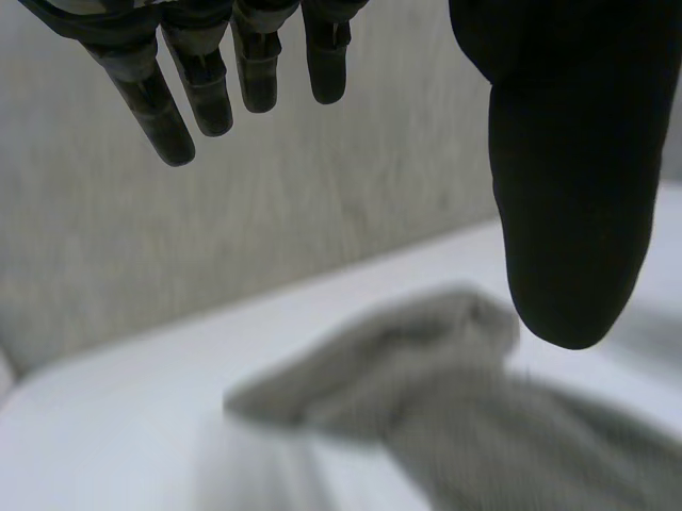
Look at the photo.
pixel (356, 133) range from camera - 72.4cm.
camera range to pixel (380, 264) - 75.0cm.
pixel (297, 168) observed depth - 71.0cm.
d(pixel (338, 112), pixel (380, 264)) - 27.3cm.
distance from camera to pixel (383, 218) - 78.0cm.
